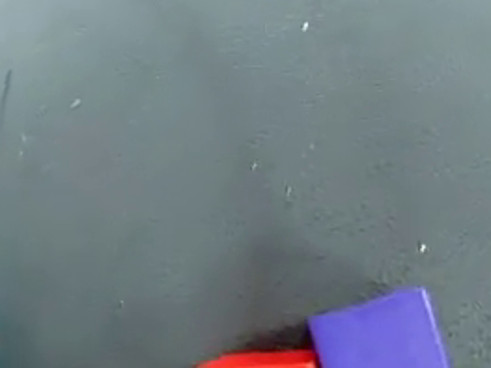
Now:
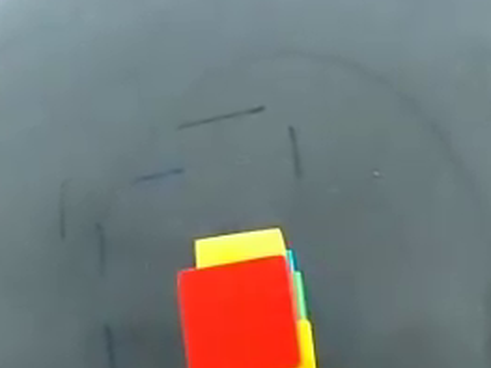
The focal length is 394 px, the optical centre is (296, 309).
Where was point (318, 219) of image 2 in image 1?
[5, 178]
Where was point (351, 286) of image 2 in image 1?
[24, 268]
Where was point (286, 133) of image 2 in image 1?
[5, 77]
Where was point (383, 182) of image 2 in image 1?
[85, 107]
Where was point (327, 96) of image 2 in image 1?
[61, 17]
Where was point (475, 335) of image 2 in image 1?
[199, 347]
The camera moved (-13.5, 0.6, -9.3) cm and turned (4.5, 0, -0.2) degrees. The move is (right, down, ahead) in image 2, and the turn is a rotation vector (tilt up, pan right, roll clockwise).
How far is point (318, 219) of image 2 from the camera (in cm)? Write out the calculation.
In image 1: (5, 178)
Lens distortion: too large to triangulate
Estimated depth ≈ 22.3 cm
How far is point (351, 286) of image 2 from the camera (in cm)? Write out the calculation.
In image 1: (24, 268)
Lens distortion: too large to triangulate
Estimated depth ≈ 21.9 cm
